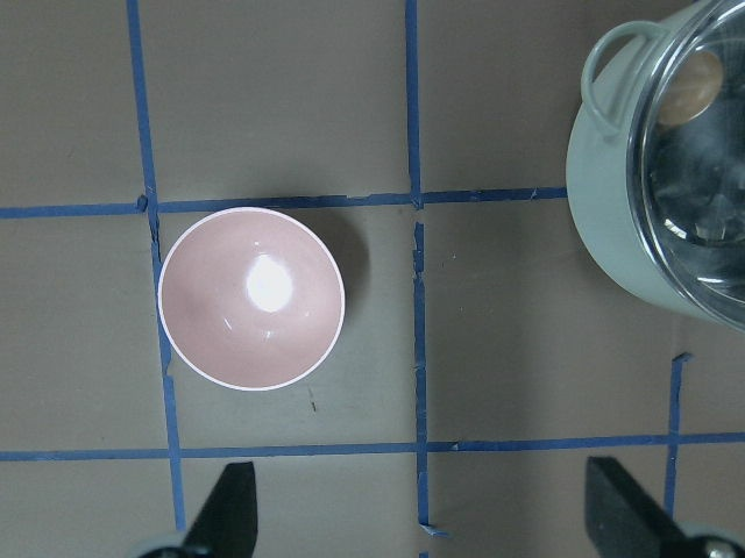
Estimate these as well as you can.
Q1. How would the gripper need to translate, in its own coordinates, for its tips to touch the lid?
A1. Right 23.5 cm, up 13.0 cm, forward 28.1 cm.

